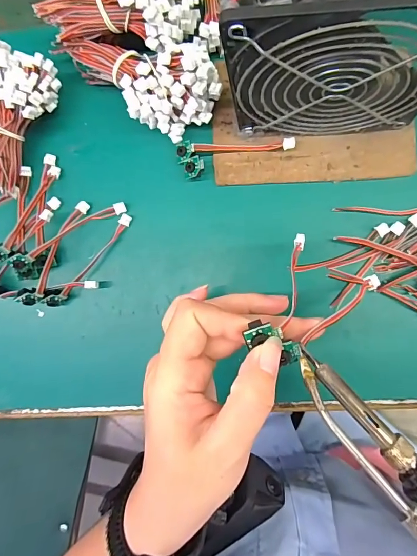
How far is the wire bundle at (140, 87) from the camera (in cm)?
26.8
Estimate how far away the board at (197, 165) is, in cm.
26.8
